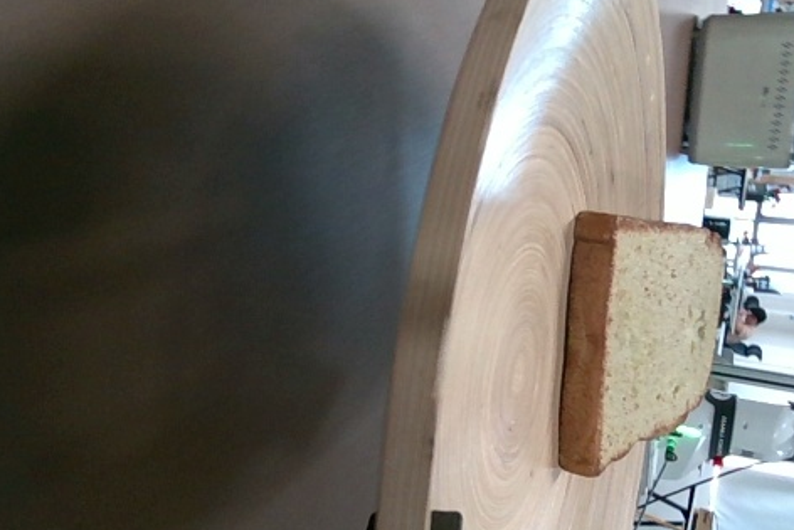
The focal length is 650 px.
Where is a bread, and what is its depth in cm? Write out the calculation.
Position in the image: (646, 278)
Edge pixels: (631, 447), (651, 222)
Size in the image = √((651 − 631)² + (447 − 222)²) = 226 px
True size ≈ 10.4 cm
Depth = focal length × true size ÷ size in the image = 650 × 10.4 ÷ 226 = 29.9 cm
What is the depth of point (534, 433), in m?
0.256
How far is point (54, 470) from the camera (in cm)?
14.3
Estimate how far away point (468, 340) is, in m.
0.185
